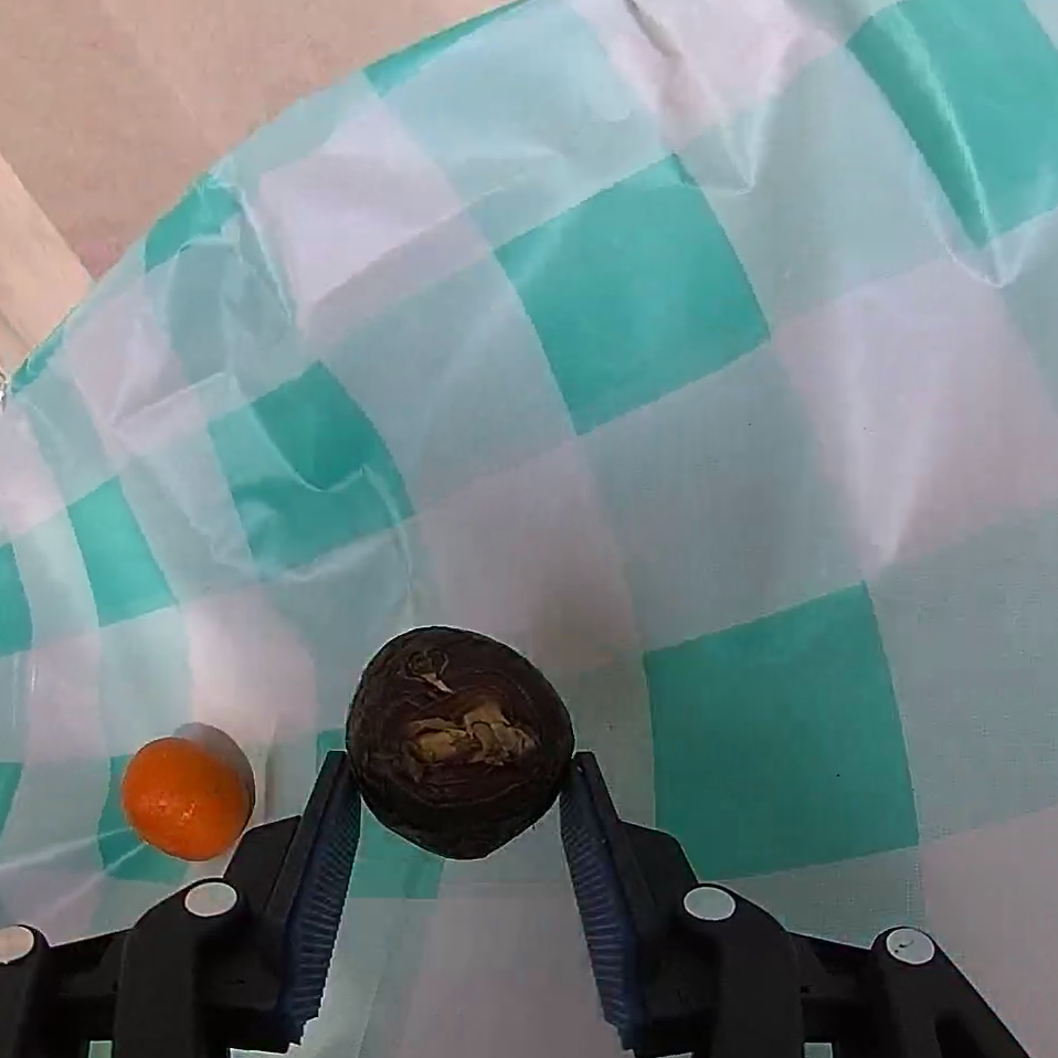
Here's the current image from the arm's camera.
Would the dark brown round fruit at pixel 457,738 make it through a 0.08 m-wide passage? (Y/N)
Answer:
Y
